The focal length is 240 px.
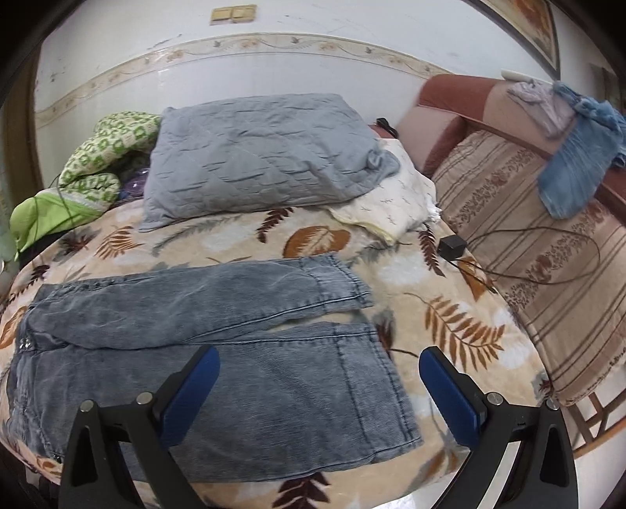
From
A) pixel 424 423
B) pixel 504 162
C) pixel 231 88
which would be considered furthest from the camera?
pixel 231 88

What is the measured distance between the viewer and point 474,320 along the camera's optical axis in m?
0.333

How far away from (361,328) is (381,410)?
111mm

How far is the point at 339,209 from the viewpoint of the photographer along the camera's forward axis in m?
0.570

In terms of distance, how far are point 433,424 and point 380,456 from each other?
0.080 meters

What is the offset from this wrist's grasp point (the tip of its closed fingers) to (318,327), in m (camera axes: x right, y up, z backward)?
(0.001, -0.025, -0.154)

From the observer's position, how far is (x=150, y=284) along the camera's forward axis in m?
0.302

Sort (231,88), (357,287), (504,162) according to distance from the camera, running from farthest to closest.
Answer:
1. (231,88)
2. (504,162)
3. (357,287)

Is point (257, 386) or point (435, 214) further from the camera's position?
point (435, 214)

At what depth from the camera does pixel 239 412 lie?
0.201m

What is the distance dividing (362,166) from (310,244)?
0.734 ft

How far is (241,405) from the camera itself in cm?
20.7

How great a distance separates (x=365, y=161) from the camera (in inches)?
19.77

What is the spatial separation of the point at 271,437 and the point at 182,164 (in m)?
0.579

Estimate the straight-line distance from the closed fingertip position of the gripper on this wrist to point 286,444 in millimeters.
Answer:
135

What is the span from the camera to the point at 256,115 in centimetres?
52.5

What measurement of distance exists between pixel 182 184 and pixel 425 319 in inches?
22.21

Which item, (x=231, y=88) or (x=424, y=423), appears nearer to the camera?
(x=424, y=423)

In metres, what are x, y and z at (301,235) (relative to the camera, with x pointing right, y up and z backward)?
(-0.032, 0.085, -0.498)

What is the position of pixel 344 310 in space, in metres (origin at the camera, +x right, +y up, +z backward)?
(0.036, -0.045, -0.309)

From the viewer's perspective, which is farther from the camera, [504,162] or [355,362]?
[504,162]

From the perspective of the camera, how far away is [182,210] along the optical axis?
493mm

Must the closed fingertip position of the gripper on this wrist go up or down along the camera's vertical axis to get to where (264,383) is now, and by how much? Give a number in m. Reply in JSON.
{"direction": "down", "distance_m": 0.075}

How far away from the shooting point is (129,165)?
577 mm

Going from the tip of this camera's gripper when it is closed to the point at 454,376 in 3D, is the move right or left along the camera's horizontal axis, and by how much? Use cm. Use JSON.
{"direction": "right", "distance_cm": 5.4}

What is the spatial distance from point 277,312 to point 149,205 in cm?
45.4

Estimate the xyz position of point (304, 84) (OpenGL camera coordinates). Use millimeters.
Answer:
(-49, 751, -724)
